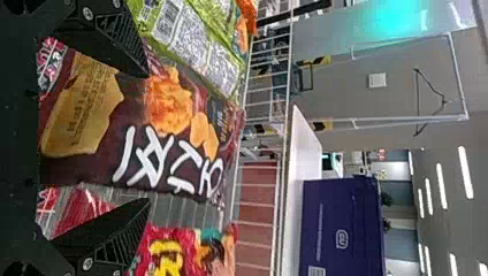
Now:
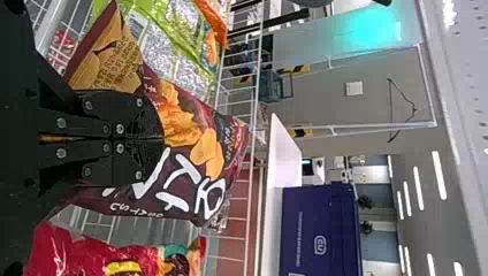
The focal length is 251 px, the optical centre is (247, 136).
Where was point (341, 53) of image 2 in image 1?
[364, 43]
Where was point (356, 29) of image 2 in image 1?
[380, 18]
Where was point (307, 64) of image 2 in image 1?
[328, 56]
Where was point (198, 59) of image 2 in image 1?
[230, 45]
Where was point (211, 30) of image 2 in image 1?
[241, 16]
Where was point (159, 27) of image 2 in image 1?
[194, 10]
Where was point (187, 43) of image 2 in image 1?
[219, 28]
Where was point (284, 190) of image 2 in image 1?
[305, 183]
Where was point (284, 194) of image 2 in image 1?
[305, 187]
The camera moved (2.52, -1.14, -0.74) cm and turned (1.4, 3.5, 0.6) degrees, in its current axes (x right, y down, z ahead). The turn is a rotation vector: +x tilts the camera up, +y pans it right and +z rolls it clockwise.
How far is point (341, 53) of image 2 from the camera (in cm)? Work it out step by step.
In image 1: (364, 43)
Lens distortion: small
With the camera's turn undone = (364, 43) rotated by (-1.4, -3.5, -0.6) degrees = (344, 51)
Disparity in x = 344 - 341 = 3 px, too small to triangulate
Depth ~ 224.2 cm
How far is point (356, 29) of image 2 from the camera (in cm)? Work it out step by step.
In image 1: (380, 18)
Lens distortion: small
With the camera's turn undone = (380, 18) rotated by (-1.4, -3.5, -0.6) degrees = (358, 27)
Disparity in x = 358 - 356 = 2 px, too small to triangulate
Depth ~ 225.0 cm
